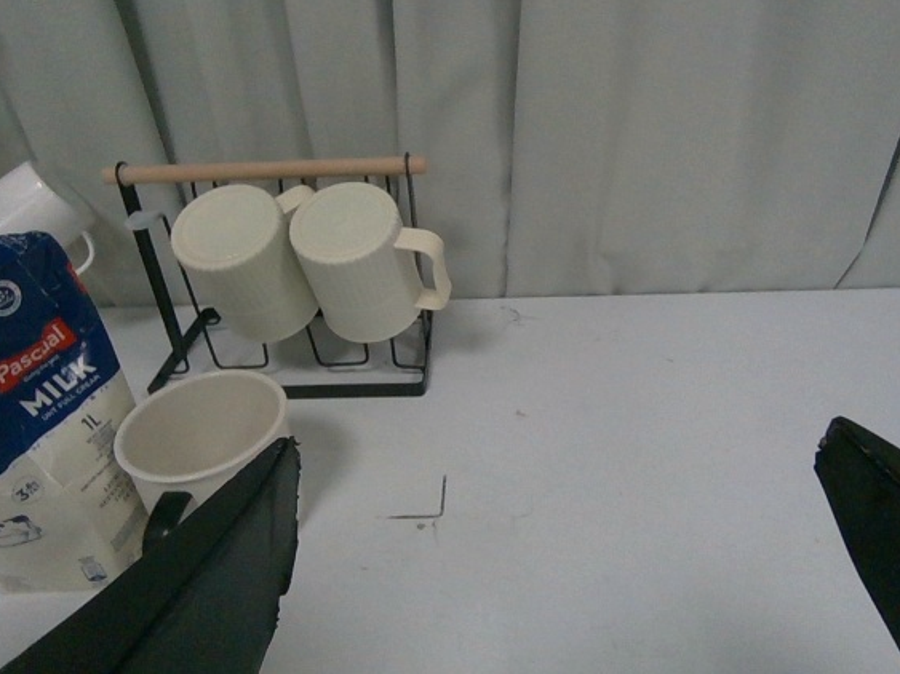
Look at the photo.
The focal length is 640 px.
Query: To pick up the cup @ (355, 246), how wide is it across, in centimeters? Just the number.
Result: 8.6
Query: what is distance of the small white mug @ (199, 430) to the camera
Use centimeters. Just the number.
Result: 41.4
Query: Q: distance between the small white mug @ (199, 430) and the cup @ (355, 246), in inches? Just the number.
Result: 6.2
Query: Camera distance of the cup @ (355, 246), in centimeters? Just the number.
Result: 41.7
